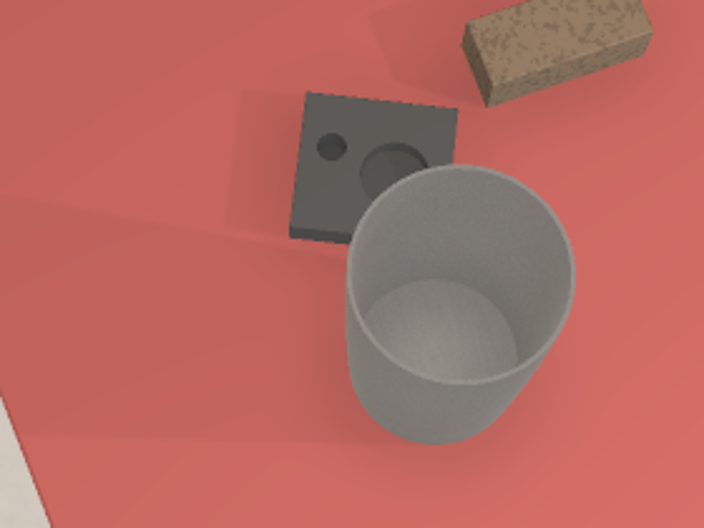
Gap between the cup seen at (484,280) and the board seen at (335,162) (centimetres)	1.2
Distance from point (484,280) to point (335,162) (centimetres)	9.8
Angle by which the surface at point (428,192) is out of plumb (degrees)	1
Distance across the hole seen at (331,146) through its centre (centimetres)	1.5
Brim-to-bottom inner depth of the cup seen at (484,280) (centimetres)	14.9
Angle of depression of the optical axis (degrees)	73
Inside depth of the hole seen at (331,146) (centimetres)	1.8
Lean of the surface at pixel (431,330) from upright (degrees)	90
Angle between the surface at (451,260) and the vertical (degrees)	3
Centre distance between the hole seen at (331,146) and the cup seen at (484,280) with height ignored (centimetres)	12.0
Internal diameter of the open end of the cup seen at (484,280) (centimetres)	9.3
